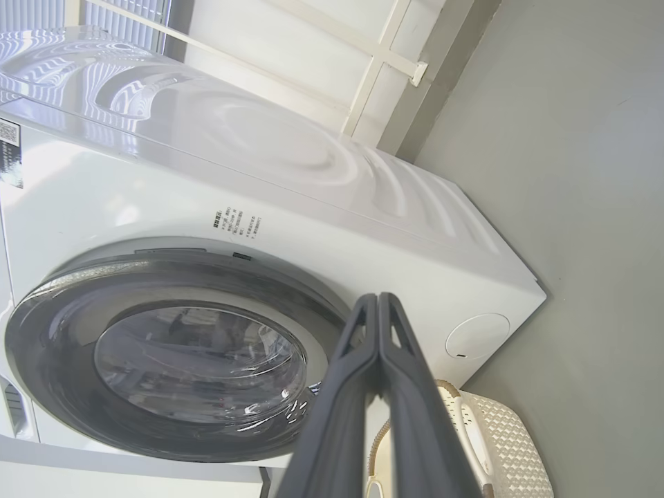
Estimate the real-world distance between the spot at pixel (126,401) and the spot at pixel (622,102).
Answer: approx. 83.6 centimetres
Give the depth of the spot at pixel (126,401) relative to the camera.
Answer: approx. 52.0 centimetres
Depth estimate for the spot at pixel (346,265), please.
Answer: approx. 39.1 centimetres
how far the spot at pixel (346,265) from the spot at pixel (54,147)
Answer: approx. 29.3 centimetres
Determine whether the spot at pixel (198,391) is positioned farther from the camera than the spot at pixel (54,147).
Answer: yes
distance camera the spot at pixel (548,402)
Answer: approx. 41.9 centimetres
Find the distance between the spot at pixel (622,102) and the camera.
Answer: approx. 42.2 centimetres
